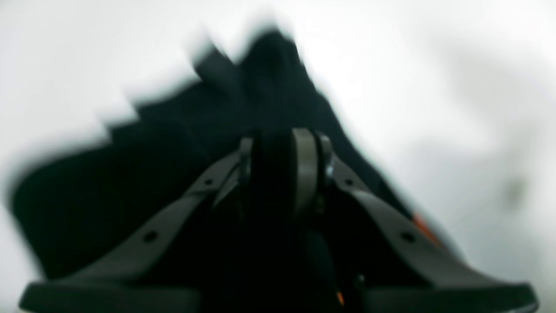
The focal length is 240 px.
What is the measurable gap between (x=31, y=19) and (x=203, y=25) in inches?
6.48

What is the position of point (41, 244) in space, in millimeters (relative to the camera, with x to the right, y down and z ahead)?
(-132, 47, 126)

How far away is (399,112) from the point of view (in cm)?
15.9

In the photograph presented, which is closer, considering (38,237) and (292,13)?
(38,237)

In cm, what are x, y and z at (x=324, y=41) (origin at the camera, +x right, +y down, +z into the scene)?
(3.2, -8.9, 17.9)

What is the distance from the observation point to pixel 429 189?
0.155 meters

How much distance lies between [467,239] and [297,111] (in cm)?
13.5

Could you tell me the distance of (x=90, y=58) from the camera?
18.4 cm

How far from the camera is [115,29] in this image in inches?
7.57

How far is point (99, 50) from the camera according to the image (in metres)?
0.186

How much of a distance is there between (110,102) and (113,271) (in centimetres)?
15.5

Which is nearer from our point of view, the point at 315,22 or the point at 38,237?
the point at 38,237

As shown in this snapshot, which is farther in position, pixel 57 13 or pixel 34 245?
pixel 57 13

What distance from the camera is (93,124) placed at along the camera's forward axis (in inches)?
6.15

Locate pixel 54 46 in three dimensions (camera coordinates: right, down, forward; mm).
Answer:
(-190, -93, 193)

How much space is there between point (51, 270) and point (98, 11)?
8.08 inches

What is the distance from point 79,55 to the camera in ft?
0.610

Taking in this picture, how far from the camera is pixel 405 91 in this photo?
0.535ft

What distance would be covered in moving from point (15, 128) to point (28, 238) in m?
0.090

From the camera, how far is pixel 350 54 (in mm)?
174

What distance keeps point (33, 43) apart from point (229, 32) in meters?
0.173
